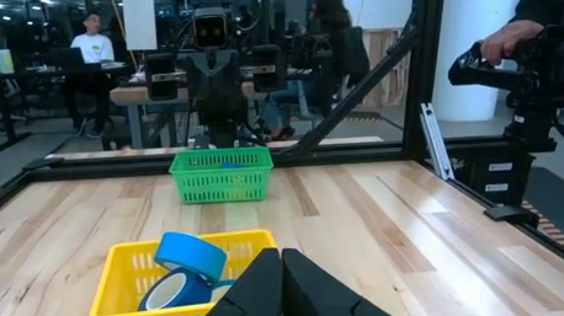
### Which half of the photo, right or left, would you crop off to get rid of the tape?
left

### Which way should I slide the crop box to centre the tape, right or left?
left

